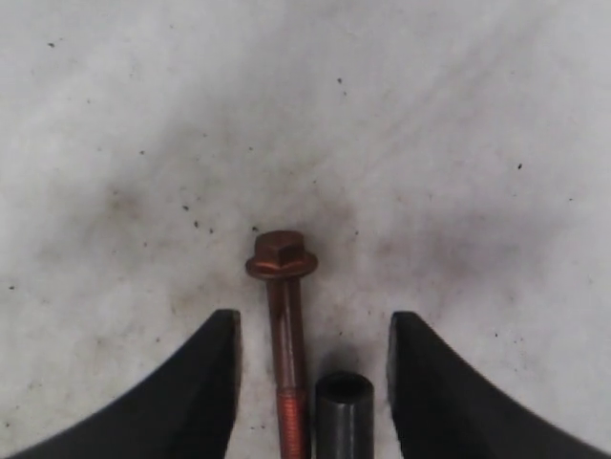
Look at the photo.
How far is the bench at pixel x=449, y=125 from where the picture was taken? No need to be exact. 15 cm
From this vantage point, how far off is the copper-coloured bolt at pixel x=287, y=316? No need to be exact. 14 cm
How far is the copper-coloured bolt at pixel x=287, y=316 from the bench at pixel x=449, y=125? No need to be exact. 8 cm
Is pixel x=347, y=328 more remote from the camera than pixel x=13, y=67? Yes
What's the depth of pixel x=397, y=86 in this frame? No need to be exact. 14 cm
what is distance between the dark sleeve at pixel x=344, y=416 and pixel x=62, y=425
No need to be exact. 9 cm
